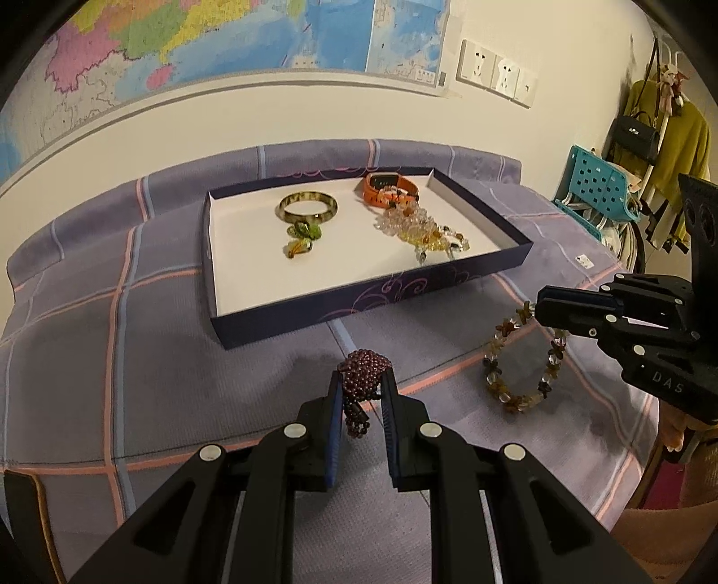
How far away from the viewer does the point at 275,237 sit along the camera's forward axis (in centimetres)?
24.1

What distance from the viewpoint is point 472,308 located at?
0.212m

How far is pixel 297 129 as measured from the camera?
32.0 cm

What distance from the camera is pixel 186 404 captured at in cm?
13.2

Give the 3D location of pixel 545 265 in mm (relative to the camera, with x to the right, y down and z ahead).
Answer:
(223, -54, 274)

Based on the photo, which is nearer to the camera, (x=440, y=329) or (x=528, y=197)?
(x=440, y=329)

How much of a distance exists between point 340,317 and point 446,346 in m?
0.077

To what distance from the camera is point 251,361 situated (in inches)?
6.25

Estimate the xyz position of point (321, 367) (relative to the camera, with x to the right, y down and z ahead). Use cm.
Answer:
(-2.4, 3.5, 16.4)

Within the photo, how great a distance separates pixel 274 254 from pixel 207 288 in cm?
8.2

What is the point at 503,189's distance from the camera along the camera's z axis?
0.419m

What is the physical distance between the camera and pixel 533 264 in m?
0.271

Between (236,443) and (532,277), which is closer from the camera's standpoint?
(236,443)

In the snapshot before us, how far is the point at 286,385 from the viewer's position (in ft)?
0.500

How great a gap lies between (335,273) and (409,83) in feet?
1.177

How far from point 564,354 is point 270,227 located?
297mm

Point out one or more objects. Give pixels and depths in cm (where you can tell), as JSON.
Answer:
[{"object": "navy tray", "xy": [359, 309], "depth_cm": 19.2}, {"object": "teal chair", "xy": [592, 184]}, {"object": "dark red beaded bracelet", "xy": [363, 382]}, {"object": "green-yellow bangle", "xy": [308, 207]}, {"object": "checked cloth", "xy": [157, 359], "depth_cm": 14.6}, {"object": "orange watch", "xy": [387, 189], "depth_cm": 28.7}]

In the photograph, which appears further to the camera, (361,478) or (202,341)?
(202,341)
